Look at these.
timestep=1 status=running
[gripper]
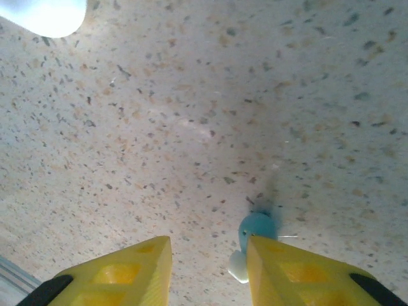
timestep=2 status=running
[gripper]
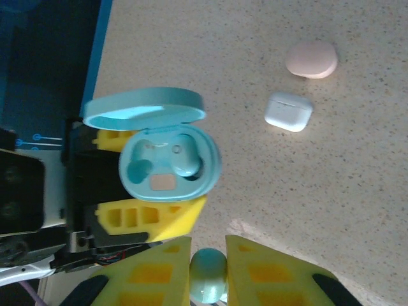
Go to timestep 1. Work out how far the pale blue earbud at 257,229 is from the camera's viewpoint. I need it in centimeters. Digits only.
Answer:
10.0
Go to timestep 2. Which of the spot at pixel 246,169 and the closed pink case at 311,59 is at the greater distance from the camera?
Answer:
spot at pixel 246,169
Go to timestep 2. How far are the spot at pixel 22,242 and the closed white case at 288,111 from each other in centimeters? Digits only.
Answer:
29.2
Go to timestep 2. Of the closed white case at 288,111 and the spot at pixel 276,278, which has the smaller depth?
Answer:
spot at pixel 276,278
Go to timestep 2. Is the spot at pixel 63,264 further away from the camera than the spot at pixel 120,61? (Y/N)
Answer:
N
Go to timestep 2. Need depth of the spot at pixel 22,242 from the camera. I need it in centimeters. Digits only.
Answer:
15.1
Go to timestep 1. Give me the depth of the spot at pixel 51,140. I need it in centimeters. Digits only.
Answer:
13.6
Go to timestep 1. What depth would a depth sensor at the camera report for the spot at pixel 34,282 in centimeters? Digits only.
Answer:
26.3
